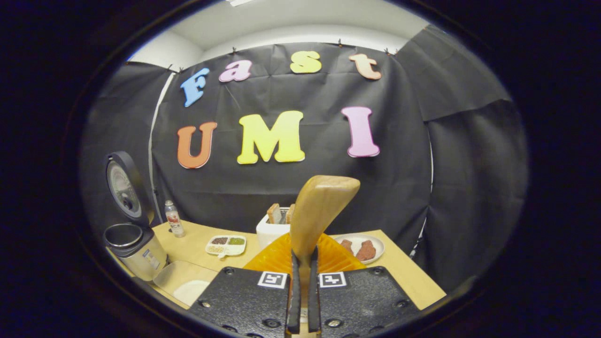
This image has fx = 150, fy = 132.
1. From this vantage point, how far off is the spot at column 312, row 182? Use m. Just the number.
0.09
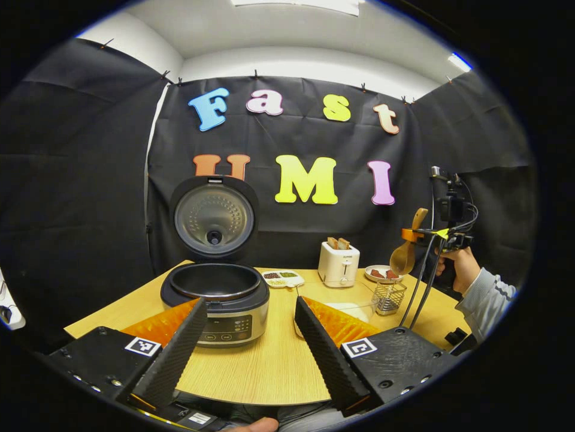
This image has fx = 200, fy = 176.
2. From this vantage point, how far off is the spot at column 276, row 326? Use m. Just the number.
0.40
